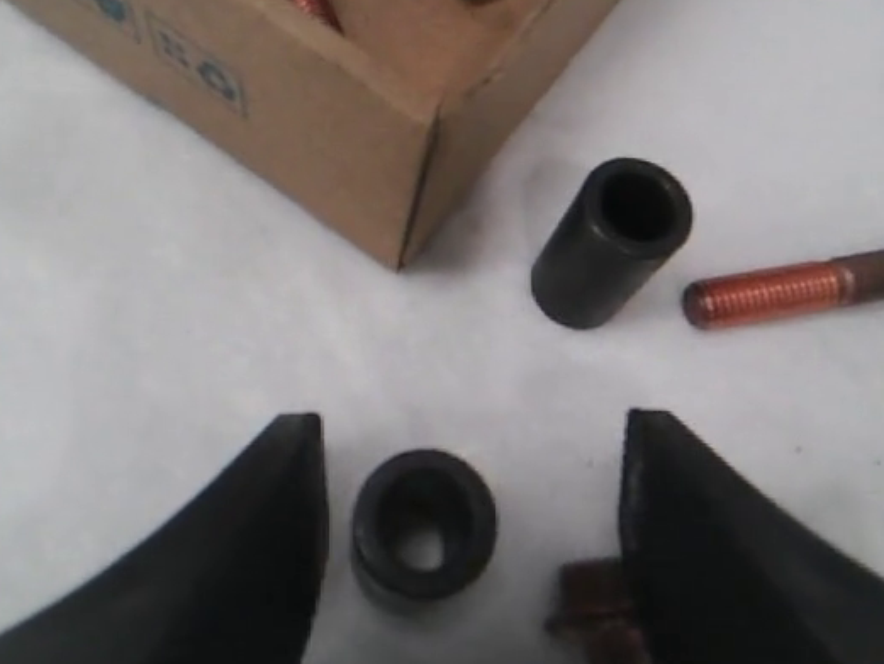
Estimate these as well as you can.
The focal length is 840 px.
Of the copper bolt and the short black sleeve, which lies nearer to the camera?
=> short black sleeve
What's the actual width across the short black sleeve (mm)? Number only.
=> 20
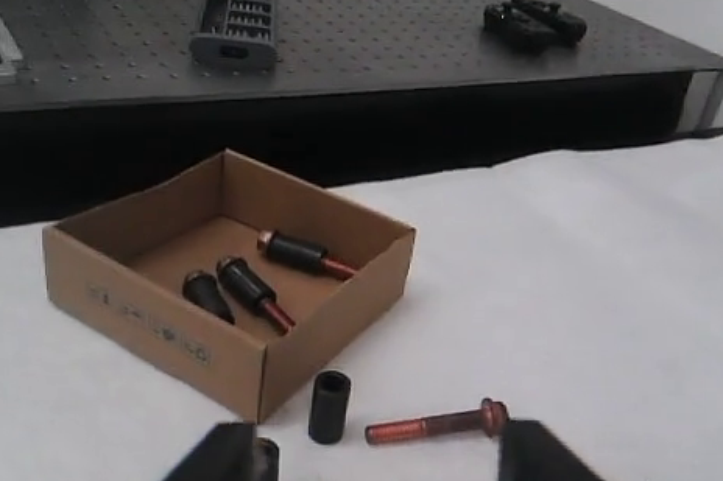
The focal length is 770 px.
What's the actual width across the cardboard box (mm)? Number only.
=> 158
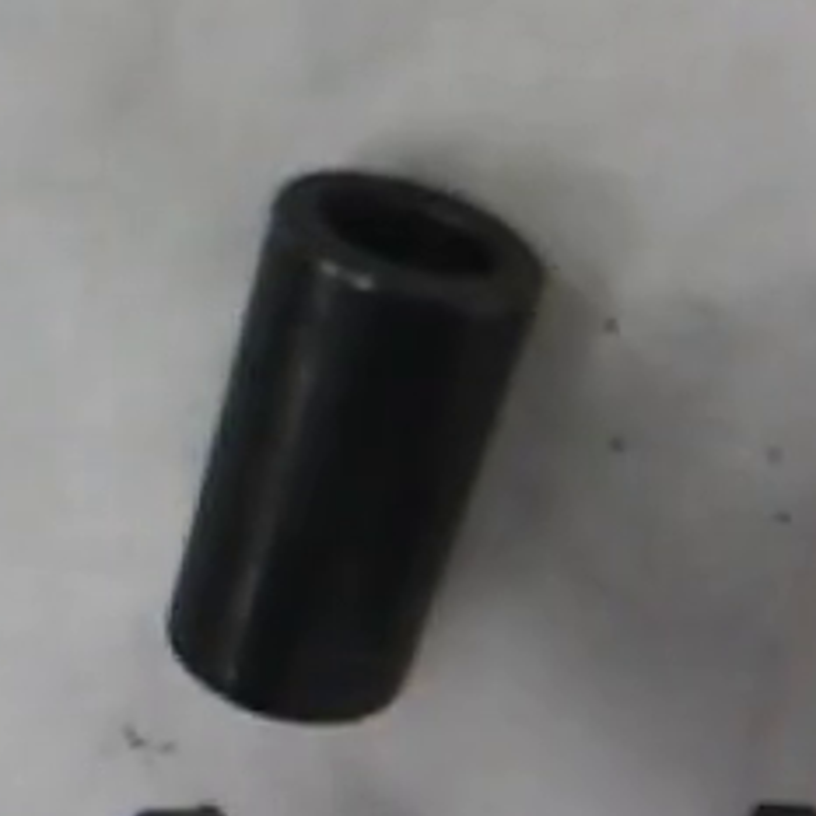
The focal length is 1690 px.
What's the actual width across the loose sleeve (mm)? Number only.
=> 18
